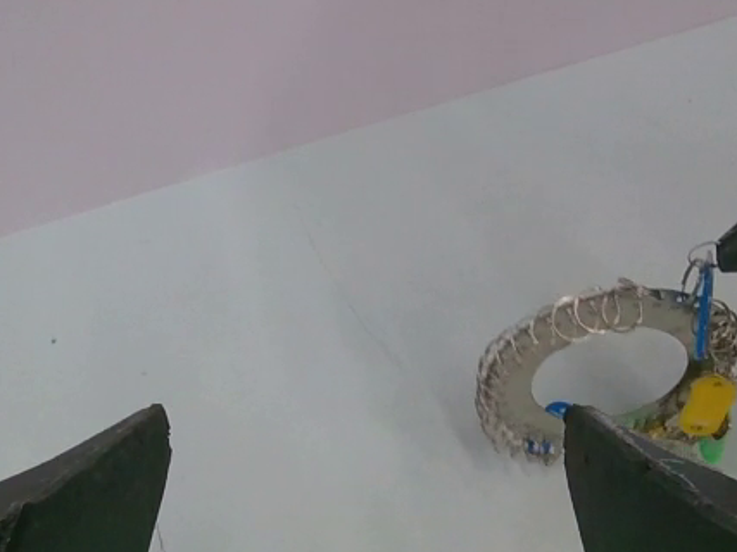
The keys is positioned to the gripper's right.
For the fingertips to be even with the keys, the arm must advance 121 millimeters.
